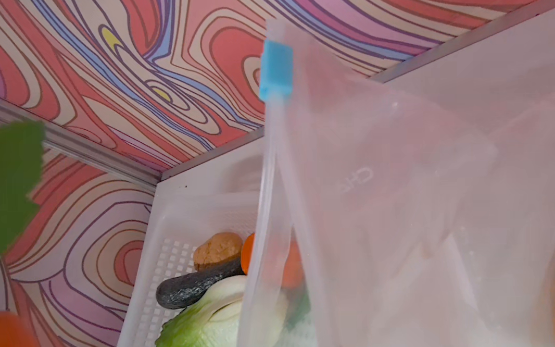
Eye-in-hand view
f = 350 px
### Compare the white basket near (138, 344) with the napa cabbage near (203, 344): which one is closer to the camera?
The napa cabbage.

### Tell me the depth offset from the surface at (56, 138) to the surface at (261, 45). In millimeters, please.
-254 millimetres.

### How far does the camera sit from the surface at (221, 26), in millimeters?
517 millimetres.

